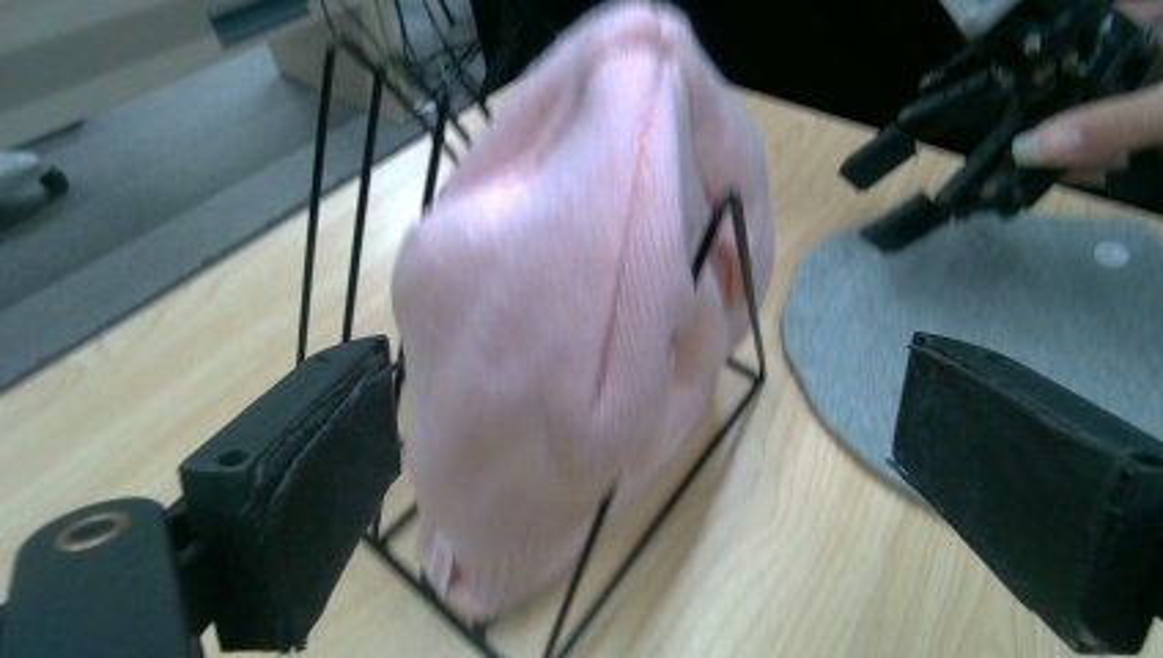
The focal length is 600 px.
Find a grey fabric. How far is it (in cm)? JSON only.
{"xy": [1035, 286], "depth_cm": 36.0}
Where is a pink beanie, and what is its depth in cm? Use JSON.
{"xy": [566, 338], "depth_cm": 13.2}
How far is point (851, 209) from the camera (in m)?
0.419
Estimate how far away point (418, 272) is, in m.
0.158
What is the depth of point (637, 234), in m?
0.121
